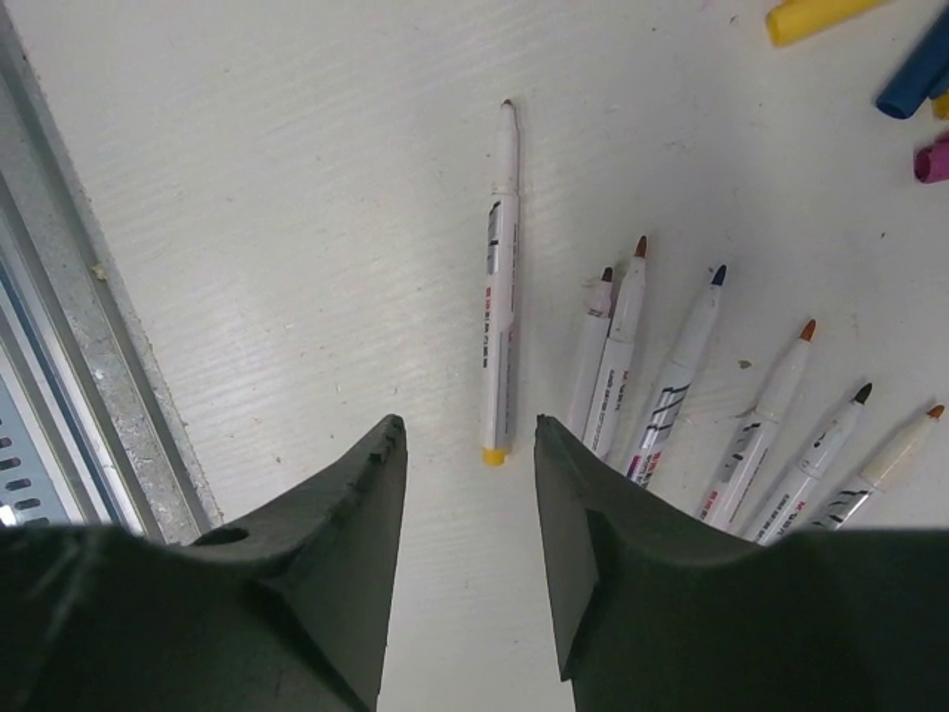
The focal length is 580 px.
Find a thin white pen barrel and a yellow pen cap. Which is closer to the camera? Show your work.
Thin white pen barrel: pixel (501, 223), depth ≈ 19.8 cm
Yellow pen cap: pixel (792, 28), depth ≈ 16.7 cm
Compare the depths: 16.7 < 19.8
Closer to the camera: yellow pen cap
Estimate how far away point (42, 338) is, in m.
0.266
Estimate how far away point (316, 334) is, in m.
0.232
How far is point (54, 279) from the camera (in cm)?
25.7
